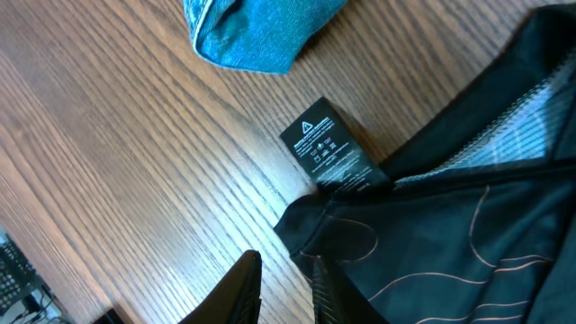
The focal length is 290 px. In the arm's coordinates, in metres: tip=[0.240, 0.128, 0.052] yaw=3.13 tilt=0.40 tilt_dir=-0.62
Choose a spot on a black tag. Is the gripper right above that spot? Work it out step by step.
Black tag: at (327, 151)
Going straight down, the gripper lands at: (315, 219)
Offset right in the picture ≈ 0.000 m
Offset up in the picture ≈ 0.028 m
Picture right, in the arm's axes = (cos(yaw), sin(yaw)) = (cos(3.13), sin(3.13)) = (-1.000, 0.012)
Picture up, in the arm's axes = (-sin(yaw), cos(yaw)) = (-0.012, -1.000)
Move = offset right × picture right + offset up × picture up = 0.000 × (-1.000, 0.012) + 0.028 × (-0.012, -1.000) = (0.000, -0.028) m
Target = tip + move = (0.240, 0.128) + (0.000, -0.028) = (0.240, 0.100) m
Length of the move = √(0.000² + (-0.028)²) = 0.028 m
Lined up (within 0.02 m)? 0.028 ≥ 0.02, so no
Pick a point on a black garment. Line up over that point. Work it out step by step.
Black garment: at (451, 246)
Going straight down, the gripper lands at: (315, 219)
Offset right in the picture ≈ 0.057 m
Offset up in the picture ≈ -0.008 m
Picture right, in the arm's axes = (cos(yaw), sin(yaw)) = (cos(3.13), sin(3.13)) = (-1.000, 0.012)
Picture up, in the arm's axes = (-sin(yaw), cos(yaw)) = (-0.012, -1.000)
Move = offset right × picture right + offset up × picture up = 0.057 × (-1.000, 0.012) + (-0.008) × (-0.012, -1.000) = (-0.057, 0.009) m
Target = tip + move = (0.240, 0.128) + (-0.057, 0.009) = (0.183, 0.137) m
Length of the move = √((-0.057)² + 0.009²) = 0.058 m
Lined up before moving (within 0.02 m)? 0.058 ≥ 0.02, so no
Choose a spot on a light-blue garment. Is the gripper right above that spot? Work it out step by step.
Light-blue garment: at (250, 34)
Going straight down, the gripper lands at: (315, 219)
Offset right in the picture ≈ -0.029 m
Offset up in the picture ≈ 0.078 m
Picture right, in the arm's axes = (cos(yaw), sin(yaw)) = (cos(3.13), sin(3.13)) = (-1.000, 0.012)
Picture up, in the arm's axes = (-sin(yaw), cos(yaw)) = (-0.012, -1.000)
Move = offset right × picture right + offset up × picture up = -0.029 × (-1.000, 0.012) + 0.078 × (-0.012, -1.000) = (0.028, -0.078) m
Target = tip + move = (0.240, 0.128) + (0.028, -0.078) = (0.268, 0.050) m
Length of the move = √(0.028² + (-0.078)²) = 0.083 m
Lined up (within 0.02 m)? 0.083 ≥ 0.02, so no
